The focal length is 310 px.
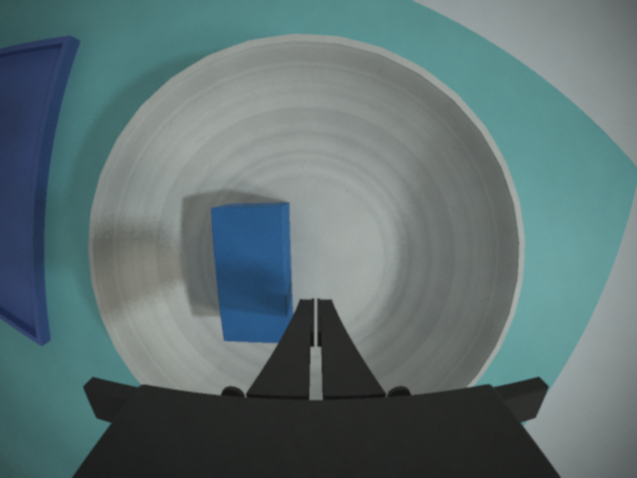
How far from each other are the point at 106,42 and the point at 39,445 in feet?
1.34

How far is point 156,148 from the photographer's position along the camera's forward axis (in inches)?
4.47

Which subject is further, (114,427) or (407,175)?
(407,175)

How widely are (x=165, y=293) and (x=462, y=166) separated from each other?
14.7 centimetres

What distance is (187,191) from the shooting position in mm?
133

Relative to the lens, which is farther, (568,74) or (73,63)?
(568,74)

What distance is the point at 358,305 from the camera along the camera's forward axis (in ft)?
0.50

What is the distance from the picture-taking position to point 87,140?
0.14 m

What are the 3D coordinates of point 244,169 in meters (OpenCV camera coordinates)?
(-0.034, -0.032, 0.139)

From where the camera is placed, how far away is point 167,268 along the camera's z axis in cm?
13.8

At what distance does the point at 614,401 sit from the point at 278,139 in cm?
199.4

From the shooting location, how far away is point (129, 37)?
0.427 feet

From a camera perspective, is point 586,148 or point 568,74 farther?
point 568,74

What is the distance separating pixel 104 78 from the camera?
0.440ft

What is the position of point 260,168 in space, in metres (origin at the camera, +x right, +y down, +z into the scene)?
(-0.027, -0.033, 0.140)

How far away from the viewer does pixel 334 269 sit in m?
0.15

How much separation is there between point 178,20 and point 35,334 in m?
0.24

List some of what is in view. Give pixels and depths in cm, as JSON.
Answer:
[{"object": "bowl", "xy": [358, 215], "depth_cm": 14.4}, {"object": "block", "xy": [253, 270], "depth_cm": 12.2}]
